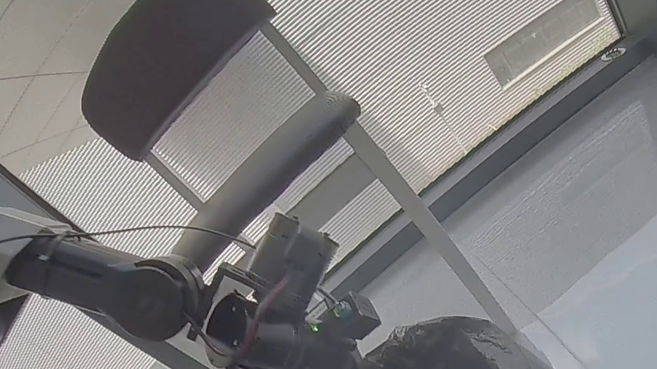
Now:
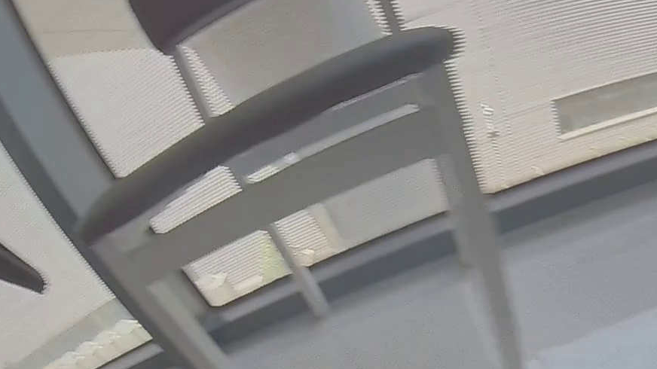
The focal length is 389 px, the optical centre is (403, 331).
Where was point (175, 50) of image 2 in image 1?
[147, 157]
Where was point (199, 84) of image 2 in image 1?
[176, 176]
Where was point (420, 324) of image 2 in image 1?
[415, 302]
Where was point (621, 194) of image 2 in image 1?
[546, 138]
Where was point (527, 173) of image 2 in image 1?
[455, 155]
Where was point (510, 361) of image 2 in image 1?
[482, 302]
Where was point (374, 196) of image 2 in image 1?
[344, 213]
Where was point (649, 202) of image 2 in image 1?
[571, 136]
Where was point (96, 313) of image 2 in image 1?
out of view
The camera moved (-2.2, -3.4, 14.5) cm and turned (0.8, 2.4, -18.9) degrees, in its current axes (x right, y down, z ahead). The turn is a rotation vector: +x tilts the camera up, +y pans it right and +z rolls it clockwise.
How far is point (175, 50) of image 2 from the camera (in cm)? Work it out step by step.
Match in image 1: (147, 157)
Lens distortion: too large to triangulate
Depth: about 48.2 cm
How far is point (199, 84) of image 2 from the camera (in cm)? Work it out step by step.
Match in image 1: (176, 176)
Lens distortion: too large to triangulate
Depth: about 53.2 cm
